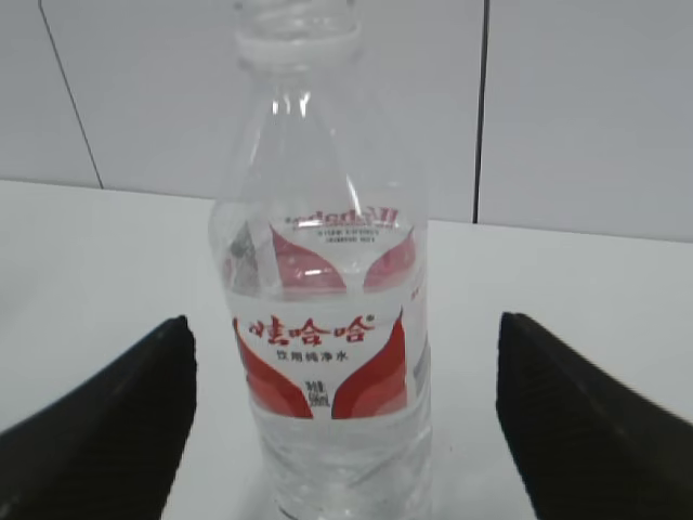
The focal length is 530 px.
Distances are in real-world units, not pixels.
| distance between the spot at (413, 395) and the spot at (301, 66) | 32.0 centimetres |
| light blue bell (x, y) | Not visible |
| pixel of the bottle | (326, 326) |
